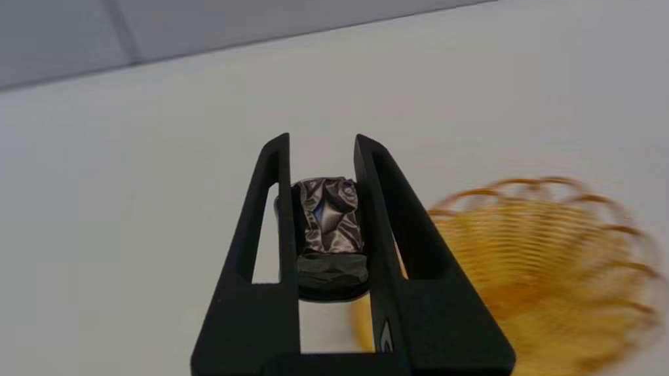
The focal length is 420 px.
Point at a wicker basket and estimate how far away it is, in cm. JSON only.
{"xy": [557, 259], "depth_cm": 26.4}
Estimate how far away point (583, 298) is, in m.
0.249
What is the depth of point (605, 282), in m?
0.248
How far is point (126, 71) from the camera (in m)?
0.450
